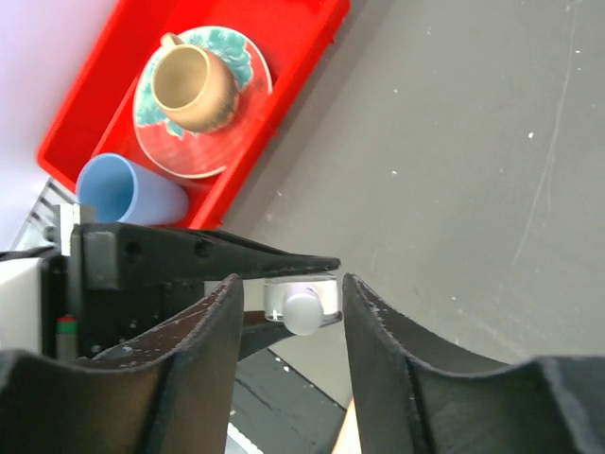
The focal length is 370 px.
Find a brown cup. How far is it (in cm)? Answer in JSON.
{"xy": [194, 85], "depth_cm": 48.4}
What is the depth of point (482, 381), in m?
0.040
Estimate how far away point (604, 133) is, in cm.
41.1
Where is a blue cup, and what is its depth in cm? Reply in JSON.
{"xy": [125, 193], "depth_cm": 48.1}
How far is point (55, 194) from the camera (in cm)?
61.5
